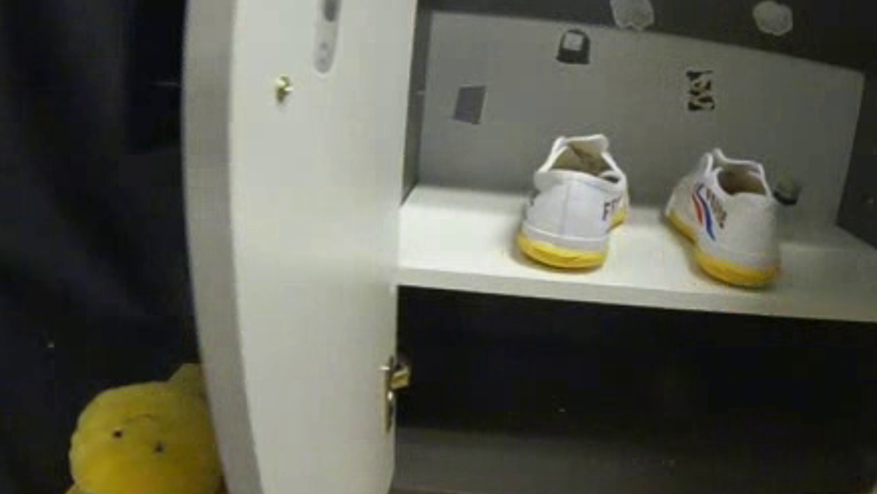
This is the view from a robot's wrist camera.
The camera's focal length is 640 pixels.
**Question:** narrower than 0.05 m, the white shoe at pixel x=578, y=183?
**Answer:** No.

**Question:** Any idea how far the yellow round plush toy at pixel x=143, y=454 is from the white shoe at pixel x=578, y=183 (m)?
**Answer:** 0.460 m.

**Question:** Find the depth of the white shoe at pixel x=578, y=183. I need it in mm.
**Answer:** 436 mm.

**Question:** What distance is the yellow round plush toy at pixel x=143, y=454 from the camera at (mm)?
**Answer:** 497 mm.

